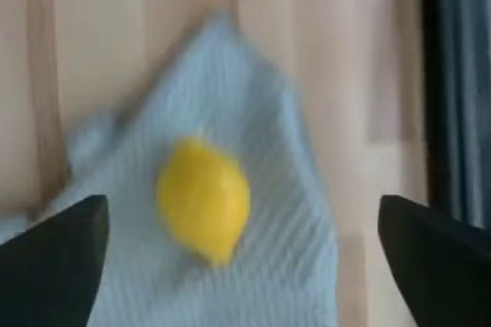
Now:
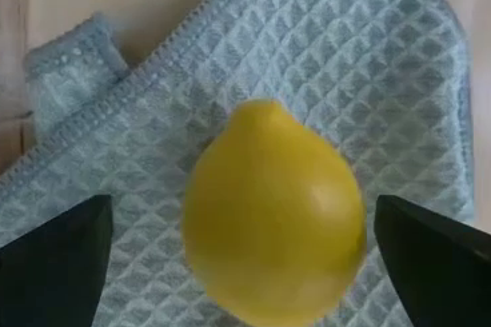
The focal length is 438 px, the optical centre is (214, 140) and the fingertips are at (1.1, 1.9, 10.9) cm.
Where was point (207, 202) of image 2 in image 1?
[173, 189]
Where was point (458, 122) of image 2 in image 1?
[295, 128]
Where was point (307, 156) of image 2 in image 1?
[218, 165]
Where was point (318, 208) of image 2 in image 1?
[223, 189]
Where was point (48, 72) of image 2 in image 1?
[80, 139]
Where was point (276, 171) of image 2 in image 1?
[205, 167]
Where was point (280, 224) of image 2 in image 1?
[210, 193]
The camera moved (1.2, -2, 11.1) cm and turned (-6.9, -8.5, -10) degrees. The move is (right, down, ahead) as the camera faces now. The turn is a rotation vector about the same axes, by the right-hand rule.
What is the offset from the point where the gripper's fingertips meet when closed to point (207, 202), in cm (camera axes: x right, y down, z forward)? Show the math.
In image 1: (173, 189)
Lens distortion: small
With the camera's turn undone = (173, 189) rotated by (6.9, 8.5, 10) degrees = (235, 134)
Parallax in y = 134 - 202 = -68 px
Pixels from centre = 134 - 140 = -6 px
Depth = (focal length × move down - pixels from centre × move ahead) / parallax = (438 × (-2) - (-6) × 11.1) / (-68) = (-876 - (-66.6)) / (-68) = -809.4 / (-68) = 11.9 cm
Right of the camera = (x - centre x) × depth / focal length = (207 - 214) × 11.9 / 438 = -0.2 cm
Down from the camera = (y - centre y) × depth / focal length = (202 - 140) × 11.9 / 438 = 1.7 cm
From the fingertips = (right, down, depth) - fingertips = (-0.2, 1.7, 11.9) - (1.1, 1.9, 10.9) = (-1.3, -0.2, 1.0) cm
Is that point where the fingertips would close? maybe
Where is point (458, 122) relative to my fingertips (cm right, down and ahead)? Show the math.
In image 1: (295, 128)
Lens distortion: small
With the camera's turn undone = (295, 128) rotated by (6.9, 8.5, 10) degrees = (371, 94)
Parallax in x = 371 - 458 = -87 px
Pixels from centre = 371 - 214 = 157 px
Depth = (focal length × move right - pixels from centre × move ahead) / parallax = (438 × 1.2 - 157 × 11.1) / (-87) = (525.6 - 1742.7) / (-87) = -1217.1 / (-87) = 14.0 cm
Right of the camera = (x - centre x) × depth / focal length = (458 - 214) × 14.0 / 438 = 7.8 cm
Down from the camera = (y - centre y) × depth / focal length = (122 - 140) × 14.0 / 438 = -0.6 cm
From the fingertips = (right, down, depth) - fingertips = (7.8, -0.6, 14.0) - (1.1, 1.9, 10.9) = (6.7, -2.5, 3.1) cm
Is that point where the fingertips would close? no
